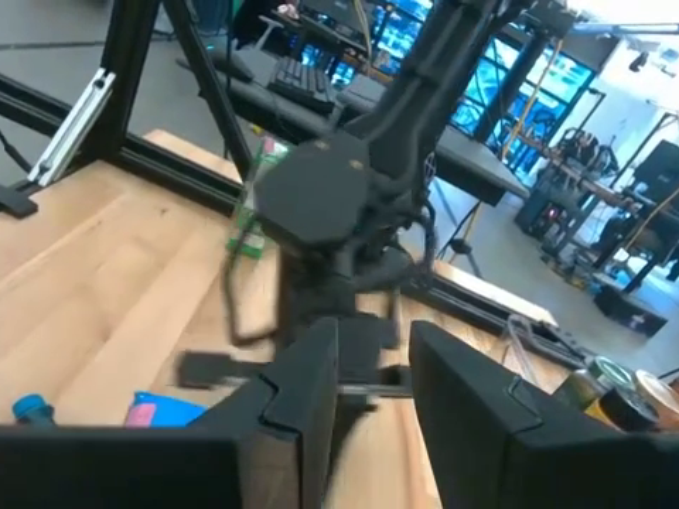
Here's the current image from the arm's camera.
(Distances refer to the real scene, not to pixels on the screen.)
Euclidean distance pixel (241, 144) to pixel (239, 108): 0.439 metres
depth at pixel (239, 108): 0.955 metres
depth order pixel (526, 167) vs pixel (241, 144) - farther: pixel (526, 167)
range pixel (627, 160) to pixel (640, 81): 0.805 metres
